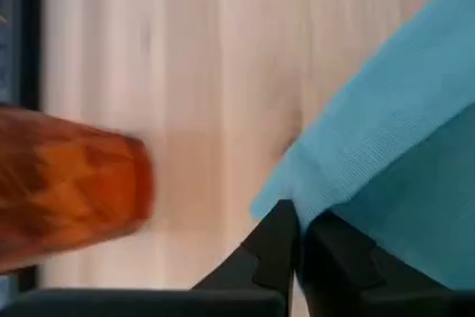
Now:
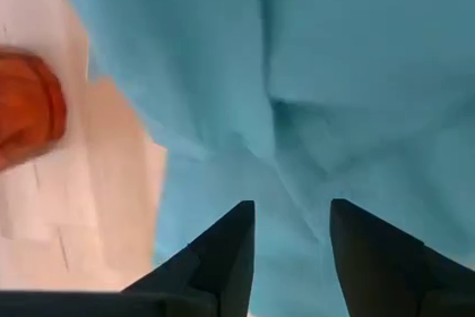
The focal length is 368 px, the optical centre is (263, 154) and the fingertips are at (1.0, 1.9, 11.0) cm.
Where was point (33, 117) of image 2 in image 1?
[123, 193]
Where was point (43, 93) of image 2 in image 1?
[134, 172]
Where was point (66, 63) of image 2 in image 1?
[161, 148]
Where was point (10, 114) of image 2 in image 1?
[105, 187]
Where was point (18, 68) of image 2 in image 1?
[119, 146]
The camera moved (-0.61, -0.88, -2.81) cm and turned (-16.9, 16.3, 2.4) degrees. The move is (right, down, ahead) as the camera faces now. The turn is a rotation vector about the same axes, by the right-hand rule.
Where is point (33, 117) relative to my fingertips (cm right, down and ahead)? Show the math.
Same point in image 1: (123, 193)
Lens distortion: small
With the camera's turn undone = (123, 193) rotated by (16.9, -16.3, -2.4) degrees = (-19, 89)
Parallax in x = -19 − 33 = -52 px
Pixels from centre = -19 − 263 = -282 px
Depth = (focal length × move right − pixels from centre × move ahead) ÷ parallax = (368 × (-0.61) − (-282) × (-2.81)) ÷ (-52) = (-224.48 − 792.42) ÷ (-52) = -1016.9 ÷ (-52) = 19.6 cm
Right of the camera ≈ -12.4 cm
Down from the camera ≈ -2.0 cm
Offset = (right, down, depth) − fingertips = (-12.4, -2.0, 19.6) − (1.0, 1.9, 11.0) = (-13.4, -3.9, 8.6) cm
Between the fingers? no
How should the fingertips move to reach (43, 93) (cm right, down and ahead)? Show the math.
Same point in image 1: (134, 172)
Lens distortion: small
With the camera's turn undone = (134, 172) rotated by (16.9, -16.3, -2.4) degrees = (-9, 64)
Parallax in x = -9 − 43 = -52 px
Pixels from centre = -9 − 263 = -272 px
Depth = (focal length × move right − pixels from centre × move ahead) ÷ parallax = (368 × (-0.61) − (-272) × (-2.81)) ÷ (-52) = (-224.48 − 764.32) ÷ (-52) = -988.8 ÷ (-52) = 19.0 cm
Right of the camera ≈ -11.5 cm
Down from the camera ≈ -3.2 cm
Offset = (right, down, depth) − fingertips = (-11.5, -3.2, 19.0) − (1.0, 1.9, 11.0) = (-12.5, -5.1, 8.0) cm
Between the fingers? no
